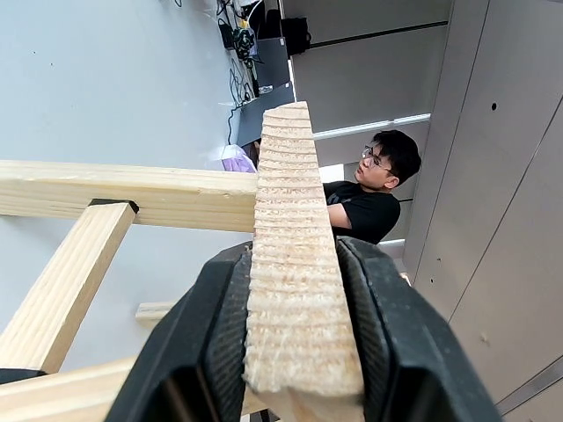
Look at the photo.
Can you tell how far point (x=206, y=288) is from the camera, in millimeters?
Approx. 67 millimeters.

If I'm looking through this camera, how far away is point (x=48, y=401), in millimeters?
Approx. 79 millimeters.

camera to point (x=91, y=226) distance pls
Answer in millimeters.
Approx. 132 millimeters.

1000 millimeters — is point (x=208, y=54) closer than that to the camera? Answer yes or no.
Yes.

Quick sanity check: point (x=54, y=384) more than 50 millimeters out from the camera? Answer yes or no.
Yes.

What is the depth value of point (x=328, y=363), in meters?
Approx. 0.063 meters.

